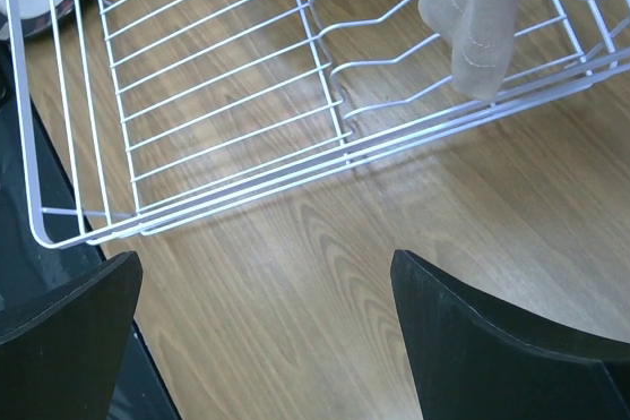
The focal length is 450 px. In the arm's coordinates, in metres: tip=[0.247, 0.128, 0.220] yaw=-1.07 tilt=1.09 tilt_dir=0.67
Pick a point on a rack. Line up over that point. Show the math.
Rack: at (239, 103)
Going straight down, the gripper lands at: (360, 274)
Gap right in the picture ≈ -0.099 m
Gap up in the picture ≈ 0.152 m
Picture right, in the arm's axes = (cos(yaw), sin(yaw)) = (cos(-1.07), sin(-1.07)) = (0.480, -0.877)
Picture up, in the arm's axes = (-sin(yaw), cos(yaw)) = (0.877, 0.480)
Move = gap right × picture right + gap up × picture up = -0.099 × (0.480, -0.877) + 0.152 × (0.877, 0.480) = (0.086, 0.160) m
Goal = tip + move = (0.247, 0.128) + (0.086, 0.160) = (0.333, 0.288) m
Length of the move = √(0.086² + 0.160²) = 0.182 m
Already lined up (within 0.02 m)? 0.182 ≥ 0.02, so no
